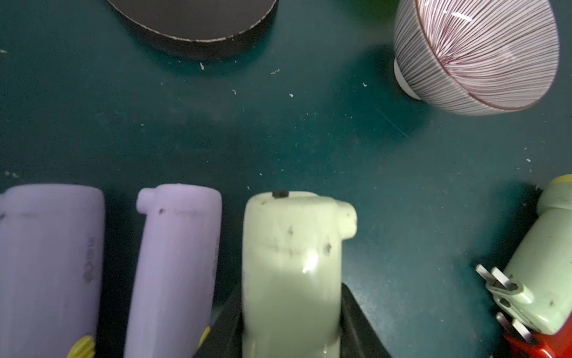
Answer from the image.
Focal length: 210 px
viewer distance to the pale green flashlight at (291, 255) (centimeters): 6.6
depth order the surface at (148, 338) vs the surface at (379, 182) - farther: surface at (379, 182)
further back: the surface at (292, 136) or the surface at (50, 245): surface at (292, 136)
